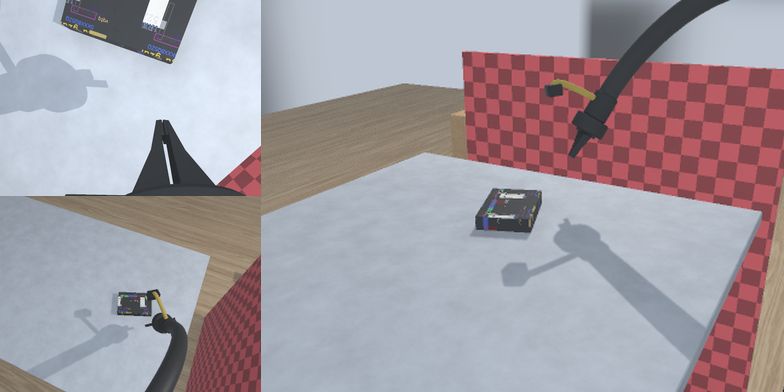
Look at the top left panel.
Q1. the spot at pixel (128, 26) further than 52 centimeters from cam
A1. No.

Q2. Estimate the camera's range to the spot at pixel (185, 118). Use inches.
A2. The spot at pixel (185, 118) has a depth from the camera of 9.7 inches.

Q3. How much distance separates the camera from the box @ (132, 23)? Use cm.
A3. The box @ (132, 23) has a depth from the camera of 20.9 centimeters.

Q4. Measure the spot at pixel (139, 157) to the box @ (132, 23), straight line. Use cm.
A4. Measured in 3D, the distance from the spot at pixel (139, 157) to the box @ (132, 23) is 20.5 centimeters.

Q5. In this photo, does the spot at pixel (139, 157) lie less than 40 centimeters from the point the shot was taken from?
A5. Yes.

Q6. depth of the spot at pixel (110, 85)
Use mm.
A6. In camera coordinates, the spot at pixel (110, 85) has a depth of 254 millimeters.

